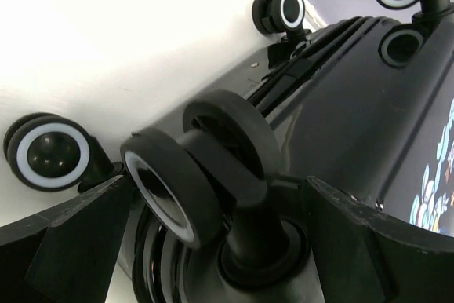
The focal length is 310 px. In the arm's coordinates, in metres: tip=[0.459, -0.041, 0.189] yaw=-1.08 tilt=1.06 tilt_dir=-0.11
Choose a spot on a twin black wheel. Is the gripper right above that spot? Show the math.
Twin black wheel: pixel (201, 177)
Where the gripper would land: (215, 176)
Offset right in the picture ≈ -0.024 m
Offset up in the picture ≈ 0.005 m
Picture right, in the arm's axes = (cos(yaw), sin(yaw)) = (cos(-1.08), sin(-1.08)) = (0.471, -0.882)
Picture up, in the arm's axes = (-sin(yaw), cos(yaw)) = (0.882, 0.471)
Move = offset right * picture right + offset up * picture up = -0.024 * (0.471, -0.882) + 0.005 * (0.882, 0.471) = (-0.007, 0.024) m
New position = tip + move = (0.459, -0.041) + (-0.007, 0.024) = (0.452, -0.017) m
Distance to move = sqrt((-0.007)^2 + 0.024^2) = 0.025 m
Lined up (within 0.02 m)? 0.025 >= 0.02, so no
